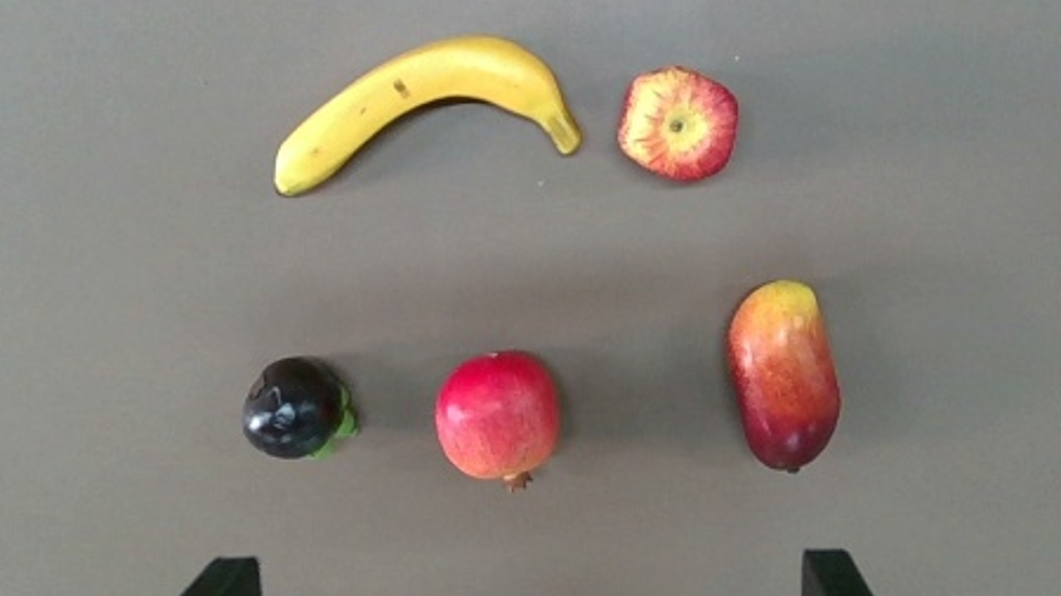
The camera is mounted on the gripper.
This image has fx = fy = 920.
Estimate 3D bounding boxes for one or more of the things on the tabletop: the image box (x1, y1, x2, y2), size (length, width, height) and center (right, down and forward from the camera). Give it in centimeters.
red apple: [434, 351, 559, 490]; [7.3, 7.1, 6.4]; [-1.8, 6.7, 58.9] cm
red apple: [729, 280, 842, 471]; [11.3, 6.1, 5.3]; [15.8, 4.5, 57.4] cm

